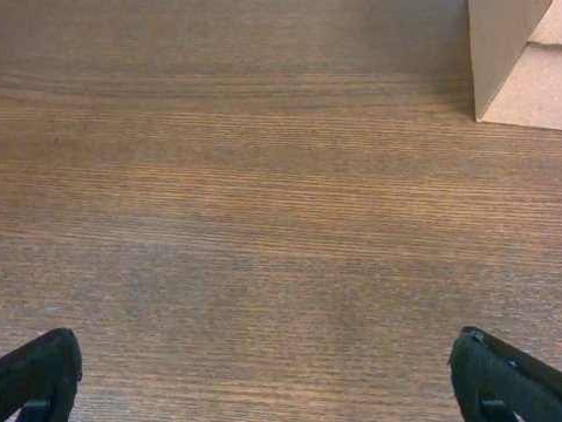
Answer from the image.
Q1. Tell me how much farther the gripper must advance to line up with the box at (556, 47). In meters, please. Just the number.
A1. 0.124

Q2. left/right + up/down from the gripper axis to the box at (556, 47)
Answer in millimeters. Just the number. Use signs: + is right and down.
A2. 136, -64

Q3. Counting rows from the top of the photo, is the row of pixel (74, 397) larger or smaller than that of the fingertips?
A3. larger

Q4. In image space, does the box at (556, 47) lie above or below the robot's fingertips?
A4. above

